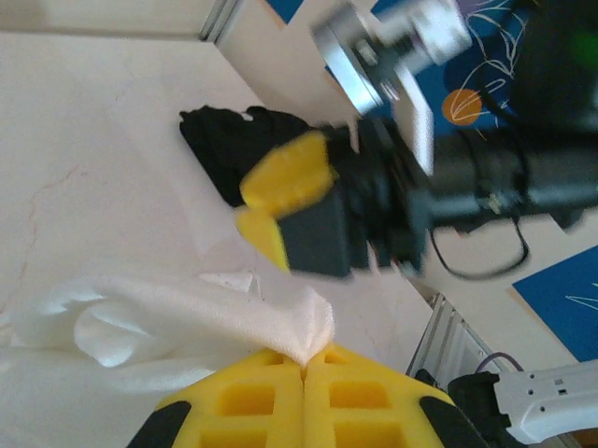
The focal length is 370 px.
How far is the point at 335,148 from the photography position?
0.699ft

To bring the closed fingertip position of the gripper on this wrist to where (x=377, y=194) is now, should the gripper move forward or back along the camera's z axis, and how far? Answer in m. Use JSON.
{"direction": "forward", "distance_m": 0.082}

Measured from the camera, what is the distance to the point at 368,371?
0.07m

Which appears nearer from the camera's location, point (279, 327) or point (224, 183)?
point (279, 327)

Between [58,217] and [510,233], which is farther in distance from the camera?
[510,233]

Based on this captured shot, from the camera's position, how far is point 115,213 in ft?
1.38

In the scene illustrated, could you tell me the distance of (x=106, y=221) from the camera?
1.334 feet

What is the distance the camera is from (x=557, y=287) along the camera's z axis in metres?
0.64

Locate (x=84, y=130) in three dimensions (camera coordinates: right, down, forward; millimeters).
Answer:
(-268, -117, 454)

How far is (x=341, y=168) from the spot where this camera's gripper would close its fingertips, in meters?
0.11

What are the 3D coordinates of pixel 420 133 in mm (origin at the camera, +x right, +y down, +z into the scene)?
(57, -42, 173)

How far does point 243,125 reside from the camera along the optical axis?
575 mm

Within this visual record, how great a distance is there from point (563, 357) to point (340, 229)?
72.8 cm

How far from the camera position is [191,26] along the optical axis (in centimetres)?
72.3

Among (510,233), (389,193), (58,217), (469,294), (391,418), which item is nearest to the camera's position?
(391,418)

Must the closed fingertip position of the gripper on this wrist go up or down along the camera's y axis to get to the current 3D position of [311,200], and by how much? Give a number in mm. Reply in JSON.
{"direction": "up", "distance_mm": 46}

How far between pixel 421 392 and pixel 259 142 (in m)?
0.53

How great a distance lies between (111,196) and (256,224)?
12.19 inches

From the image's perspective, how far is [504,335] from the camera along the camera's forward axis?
719mm

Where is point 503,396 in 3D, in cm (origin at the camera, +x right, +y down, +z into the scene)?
(22.5, 19.1, 40.3)

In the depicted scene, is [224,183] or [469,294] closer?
[224,183]

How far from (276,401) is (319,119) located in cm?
71.9

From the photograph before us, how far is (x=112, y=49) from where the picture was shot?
562 millimetres

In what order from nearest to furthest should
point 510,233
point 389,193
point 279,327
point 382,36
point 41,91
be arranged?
point 279,327
point 382,36
point 389,193
point 41,91
point 510,233

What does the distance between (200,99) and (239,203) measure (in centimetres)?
22.5

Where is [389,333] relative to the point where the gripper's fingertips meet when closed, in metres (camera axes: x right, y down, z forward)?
(0.143, 0.143, 0.496)

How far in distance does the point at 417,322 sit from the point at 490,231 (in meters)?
0.21
